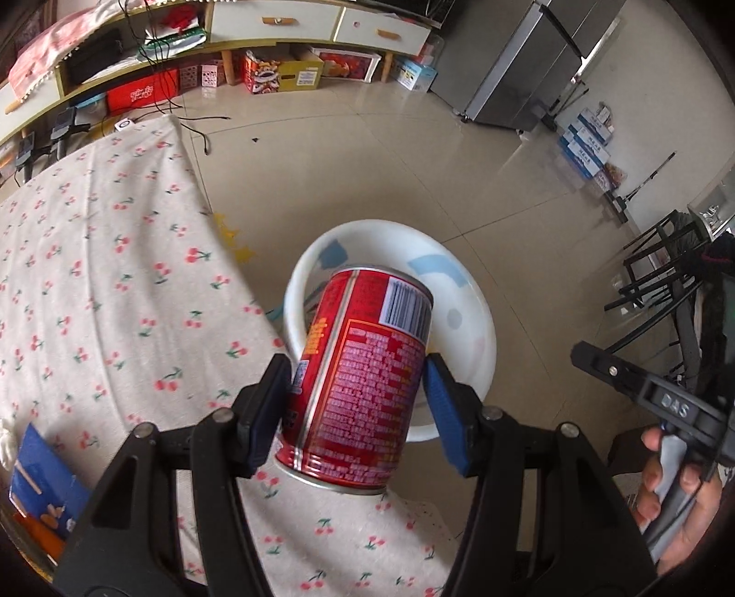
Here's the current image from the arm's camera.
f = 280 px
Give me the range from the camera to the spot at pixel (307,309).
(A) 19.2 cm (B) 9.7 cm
A
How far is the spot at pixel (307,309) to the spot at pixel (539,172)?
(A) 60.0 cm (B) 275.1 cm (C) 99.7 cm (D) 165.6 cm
D
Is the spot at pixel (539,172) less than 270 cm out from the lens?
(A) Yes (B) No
A
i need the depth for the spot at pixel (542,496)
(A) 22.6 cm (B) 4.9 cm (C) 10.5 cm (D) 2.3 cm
B
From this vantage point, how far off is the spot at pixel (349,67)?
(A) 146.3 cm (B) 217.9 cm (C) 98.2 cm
C
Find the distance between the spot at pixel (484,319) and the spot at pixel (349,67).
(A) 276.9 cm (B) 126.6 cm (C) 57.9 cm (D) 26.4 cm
B
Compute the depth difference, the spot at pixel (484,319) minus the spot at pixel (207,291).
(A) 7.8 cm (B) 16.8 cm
A
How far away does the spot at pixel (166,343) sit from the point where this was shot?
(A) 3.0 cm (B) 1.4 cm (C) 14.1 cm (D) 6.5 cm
C
